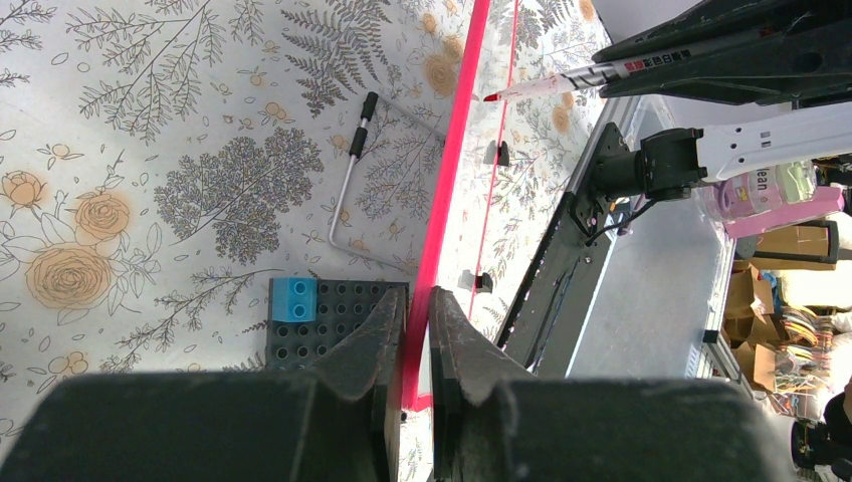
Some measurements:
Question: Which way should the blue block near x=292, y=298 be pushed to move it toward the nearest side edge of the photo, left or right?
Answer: Left.

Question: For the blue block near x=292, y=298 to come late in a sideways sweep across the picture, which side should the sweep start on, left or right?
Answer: Right.

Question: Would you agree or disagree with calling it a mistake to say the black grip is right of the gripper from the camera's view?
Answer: Agree.

